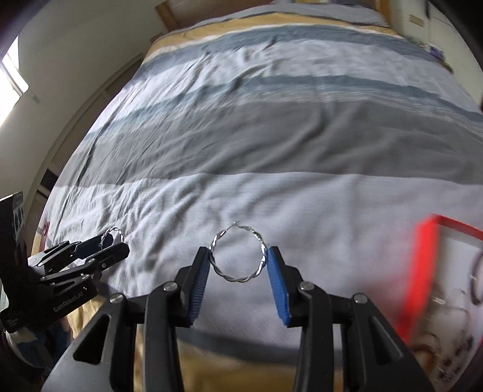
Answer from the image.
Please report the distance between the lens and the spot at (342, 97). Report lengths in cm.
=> I'd say 23.9 cm.
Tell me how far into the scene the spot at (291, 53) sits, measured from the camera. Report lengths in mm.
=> About 372 mm from the camera.
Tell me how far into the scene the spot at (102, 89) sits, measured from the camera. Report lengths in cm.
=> About 102.3 cm from the camera.
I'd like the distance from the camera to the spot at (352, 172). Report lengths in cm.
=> The spot at (352, 172) sits about 18.1 cm away.
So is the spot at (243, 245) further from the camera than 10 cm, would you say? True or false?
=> True
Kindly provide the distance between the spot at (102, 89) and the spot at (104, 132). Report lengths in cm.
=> approx 114.3 cm
